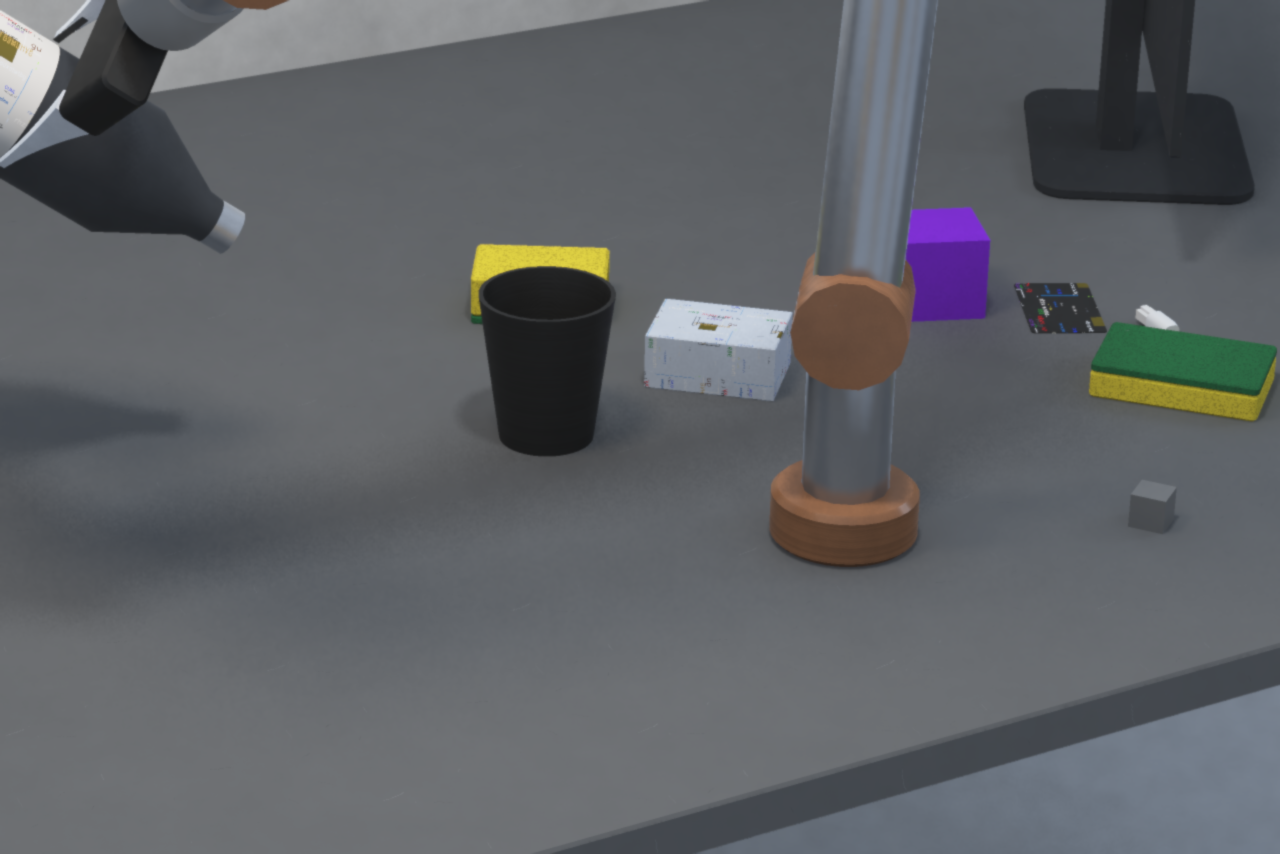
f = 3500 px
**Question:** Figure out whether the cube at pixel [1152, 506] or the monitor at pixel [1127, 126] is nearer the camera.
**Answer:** the cube

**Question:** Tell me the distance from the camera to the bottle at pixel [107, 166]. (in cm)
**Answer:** 212 cm

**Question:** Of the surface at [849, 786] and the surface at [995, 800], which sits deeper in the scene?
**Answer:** the surface at [995, 800]

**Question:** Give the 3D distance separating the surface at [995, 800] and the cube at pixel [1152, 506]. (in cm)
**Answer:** 113 cm

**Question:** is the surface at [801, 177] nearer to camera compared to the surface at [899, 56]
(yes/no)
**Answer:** no

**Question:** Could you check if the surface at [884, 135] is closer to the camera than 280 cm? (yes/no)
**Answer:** yes

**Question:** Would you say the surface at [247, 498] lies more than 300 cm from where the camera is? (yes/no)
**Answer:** no

